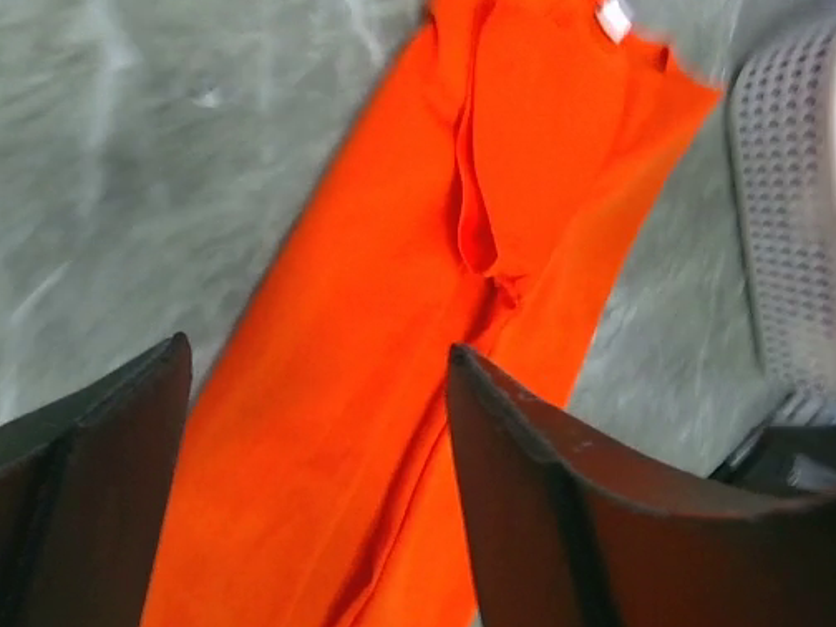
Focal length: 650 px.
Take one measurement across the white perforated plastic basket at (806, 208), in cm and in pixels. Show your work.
Physical span ≈ 29.4 cm
Opposite edges: (801, 25), (801, 385)
Span in the image = 385 - 25 = 360 px
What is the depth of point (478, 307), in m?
0.355
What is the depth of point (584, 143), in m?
0.379
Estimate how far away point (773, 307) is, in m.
0.540
